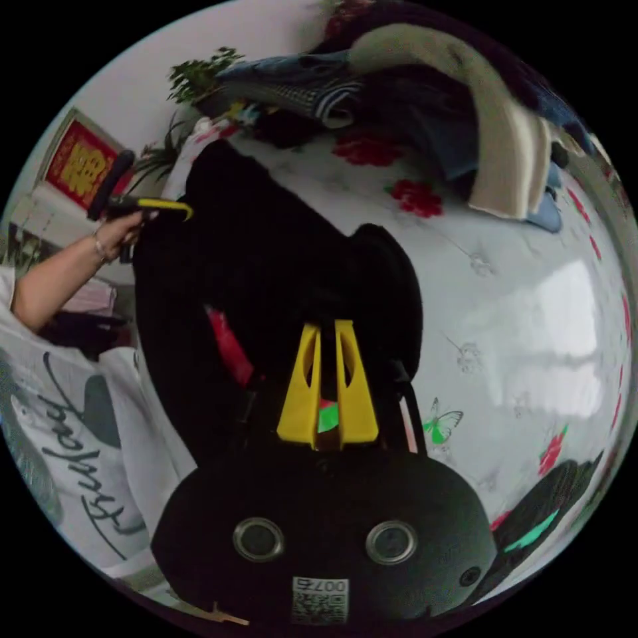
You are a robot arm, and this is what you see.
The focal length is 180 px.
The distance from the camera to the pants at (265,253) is 26.4 cm.
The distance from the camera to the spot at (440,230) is 22.1 cm.
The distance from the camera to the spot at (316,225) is 26.1 cm.
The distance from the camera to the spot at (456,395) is 18.4 cm.
